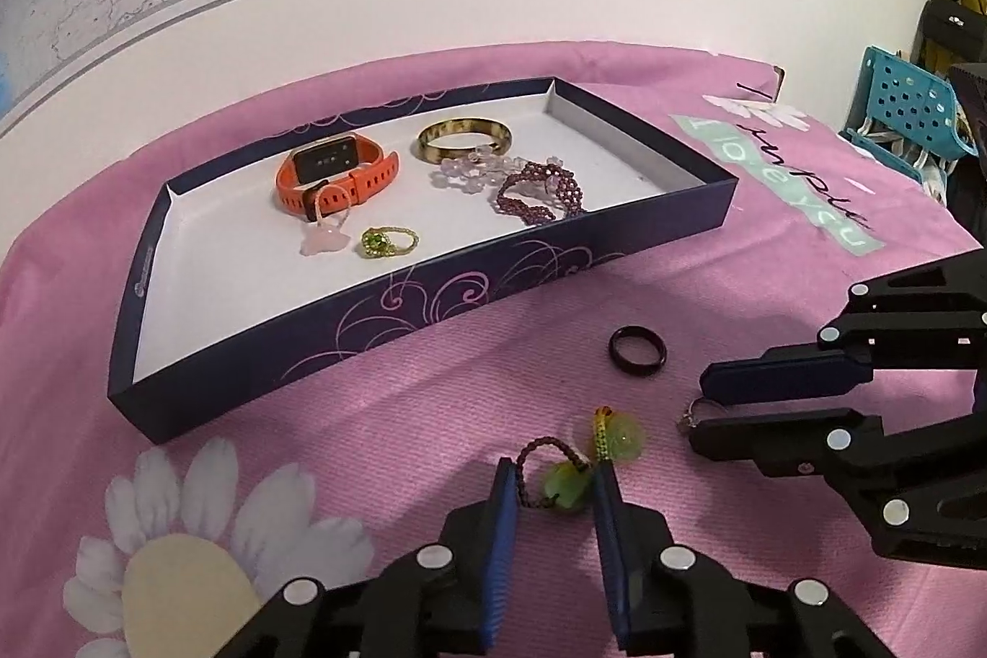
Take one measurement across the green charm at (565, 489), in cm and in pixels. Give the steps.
Real size ~ 1.3 cm
Edges: (560, 509), (572, 464)
Apparent size = sqrt((572 - 560)**2 + (509 - 464)**2) = 47 px
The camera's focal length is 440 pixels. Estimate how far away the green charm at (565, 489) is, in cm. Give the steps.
Distance from the camera = focal length * real size / apparent size = 440 * 1.3 / 47 = 12.2 cm
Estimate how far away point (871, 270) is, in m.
0.225
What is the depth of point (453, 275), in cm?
15.2
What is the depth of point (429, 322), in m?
0.163
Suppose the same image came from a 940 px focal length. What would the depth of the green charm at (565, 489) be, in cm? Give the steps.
Distance from the camera = focal length * real size / apparent size = 940 * 1.3 / 47 = 26.0 cm
